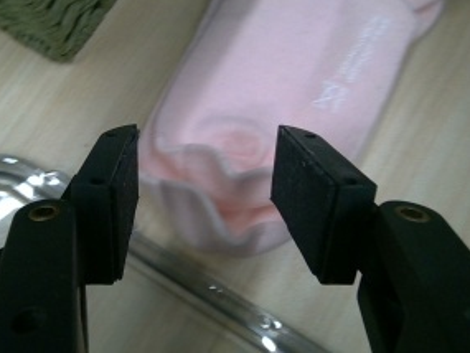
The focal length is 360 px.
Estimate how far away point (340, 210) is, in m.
0.074
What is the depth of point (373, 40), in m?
0.148
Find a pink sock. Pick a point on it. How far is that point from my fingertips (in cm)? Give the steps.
Where the fingertips would meet: pixel (214, 161), depth ≈ 11.2 cm
Pink sock: pixel (312, 23), depth ≈ 14.9 cm
Forward = object depth - fingertip depth = 14.9 - 11.2 = 3.7 cm
Right of the fingertips ≈ 4.4 cm
Down from the fingertips ≈ -5.7 cm
Distance = √(forward² + right² + down²) = √(3.7² + 4.4² + (-5.7)²) = 8.1 cm
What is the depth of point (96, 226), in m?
0.074
